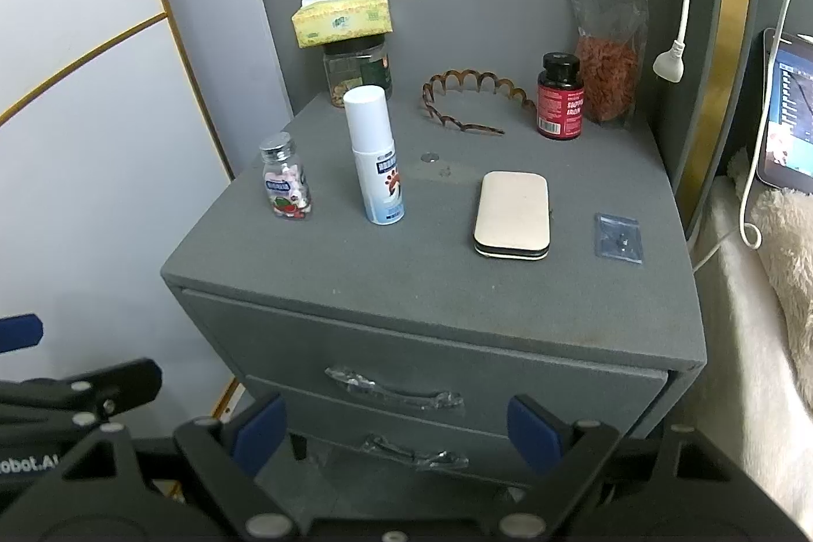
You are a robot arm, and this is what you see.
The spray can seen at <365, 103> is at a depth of 28.5 centimeters.
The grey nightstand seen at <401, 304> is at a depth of 31.0 centimeters.
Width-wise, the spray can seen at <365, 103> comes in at 3.2 centimeters.
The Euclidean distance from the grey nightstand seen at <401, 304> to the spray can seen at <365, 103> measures 14.8 centimeters.
